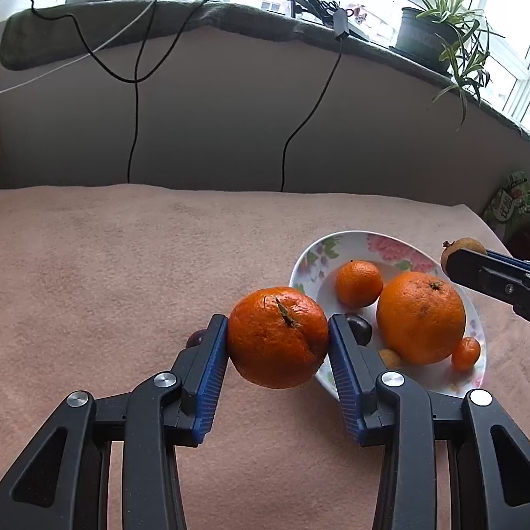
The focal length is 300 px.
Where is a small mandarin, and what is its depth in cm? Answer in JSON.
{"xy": [359, 282], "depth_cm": 22.0}
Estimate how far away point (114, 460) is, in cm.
11.5
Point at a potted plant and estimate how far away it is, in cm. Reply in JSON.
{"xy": [427, 37], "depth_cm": 42.0}
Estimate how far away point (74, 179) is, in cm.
37.9
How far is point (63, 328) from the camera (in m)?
0.162
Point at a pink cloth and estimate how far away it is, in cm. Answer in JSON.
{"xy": [64, 287], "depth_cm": 18.4}
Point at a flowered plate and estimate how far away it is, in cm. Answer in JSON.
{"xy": [383, 245], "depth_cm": 27.2}
